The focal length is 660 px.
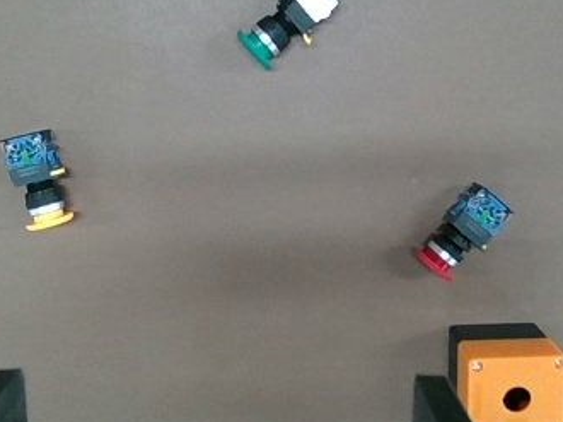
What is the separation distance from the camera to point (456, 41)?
522 mm

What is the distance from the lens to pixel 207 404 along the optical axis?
23.73 inches

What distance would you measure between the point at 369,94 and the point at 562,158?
0.551 feet

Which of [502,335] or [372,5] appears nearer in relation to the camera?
[372,5]

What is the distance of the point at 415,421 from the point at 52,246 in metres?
0.473

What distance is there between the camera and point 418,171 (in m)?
0.548

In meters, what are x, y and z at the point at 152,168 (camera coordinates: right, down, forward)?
(-0.108, -0.036, 0.549)

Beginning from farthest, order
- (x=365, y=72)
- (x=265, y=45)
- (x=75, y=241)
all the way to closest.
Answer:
(x=75, y=241), (x=365, y=72), (x=265, y=45)

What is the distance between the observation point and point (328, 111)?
1.760 feet

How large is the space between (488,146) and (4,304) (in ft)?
1.431

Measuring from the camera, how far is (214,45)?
1.717 ft

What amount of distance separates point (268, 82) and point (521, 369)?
0.979ft

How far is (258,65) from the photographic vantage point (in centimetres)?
52.7

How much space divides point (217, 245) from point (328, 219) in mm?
96

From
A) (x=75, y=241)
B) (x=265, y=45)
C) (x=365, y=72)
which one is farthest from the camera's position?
(x=75, y=241)

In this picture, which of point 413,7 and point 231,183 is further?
point 231,183

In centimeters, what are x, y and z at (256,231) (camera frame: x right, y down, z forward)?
(-2.1, 1.6, 56.2)

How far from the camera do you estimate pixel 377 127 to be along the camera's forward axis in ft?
1.770

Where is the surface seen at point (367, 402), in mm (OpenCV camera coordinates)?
(76, 167, 601)

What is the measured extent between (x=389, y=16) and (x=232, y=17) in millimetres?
126

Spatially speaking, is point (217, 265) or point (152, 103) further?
point (217, 265)

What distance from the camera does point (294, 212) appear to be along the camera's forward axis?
558mm

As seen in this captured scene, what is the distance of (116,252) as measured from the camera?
56.8 cm
